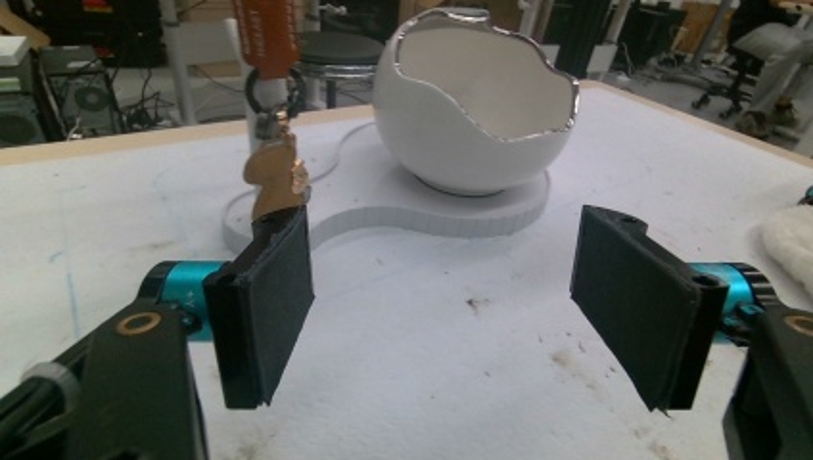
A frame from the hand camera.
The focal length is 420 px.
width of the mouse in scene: No mouse visible
pixel of the white broken-egg-shaped bowl: [478, 102]
